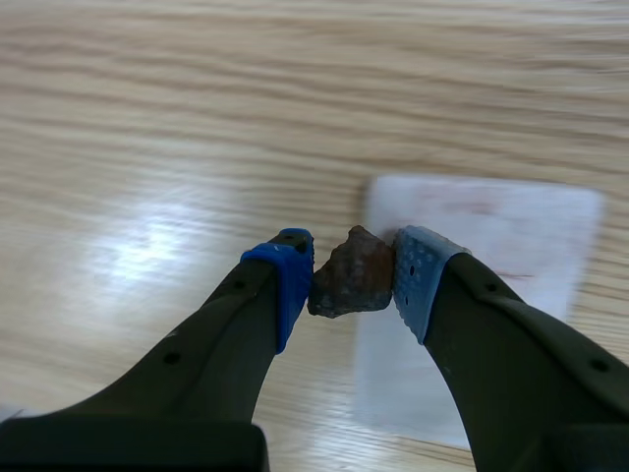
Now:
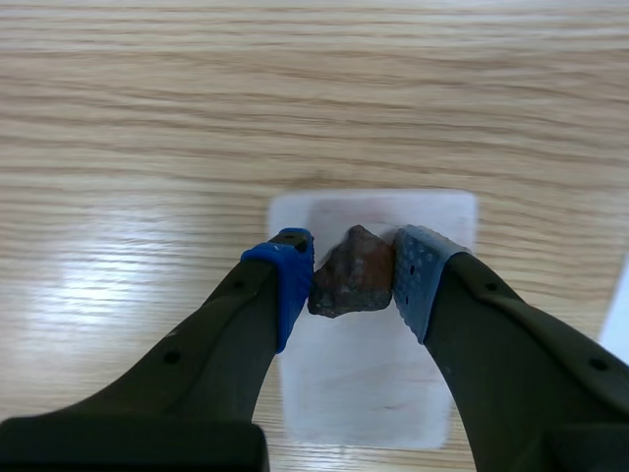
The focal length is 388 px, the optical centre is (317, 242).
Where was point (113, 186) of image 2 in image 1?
[208, 153]
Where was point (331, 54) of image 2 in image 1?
[456, 29]
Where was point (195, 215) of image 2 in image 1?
[286, 190]
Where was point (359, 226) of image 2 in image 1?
moved
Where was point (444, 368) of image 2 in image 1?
on the gripper
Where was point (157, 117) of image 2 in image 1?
[261, 86]
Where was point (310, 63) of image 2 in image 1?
[431, 37]
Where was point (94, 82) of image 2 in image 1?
[203, 46]
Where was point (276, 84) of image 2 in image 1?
[391, 58]
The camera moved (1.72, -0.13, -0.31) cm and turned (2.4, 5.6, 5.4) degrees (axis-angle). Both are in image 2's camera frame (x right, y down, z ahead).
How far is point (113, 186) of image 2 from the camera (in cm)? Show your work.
In image 1: (208, 153)
Lens distortion: small
Without the rotation = (208, 153) rotated by (-2.4, -5.6, -5.4) degrees = (159, 180)
Shift in x = 159 - 113 = 46 px
Pixels from centre = 159 - 317 = -158 px
Depth = (focal length * move right - pixels from centre * move ahead) / shift = (388 * 1.72 - (-158) * (-0.31)) / 46 = (667.36 - 48.98) / 46 = 618.38 / 46 = 13.4 cm
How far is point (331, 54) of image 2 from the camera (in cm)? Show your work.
In image 1: (456, 29)
Lens distortion: small
Without the rotation = (456, 29) rotated by (-2.4, -5.6, -5.4) degrees = (393, 45)
Shift in x = 393 - 331 = 62 px
Pixels from centre = 393 - 317 = 76 px
Depth = (focal length * move right - pixels from centre * move ahead) / shift = (388 * 1.72 - 76 * (-0.31)) / 62 = (667.36 - (-23.56)) / 62 = 690.92 / 62 = 11.1 cm
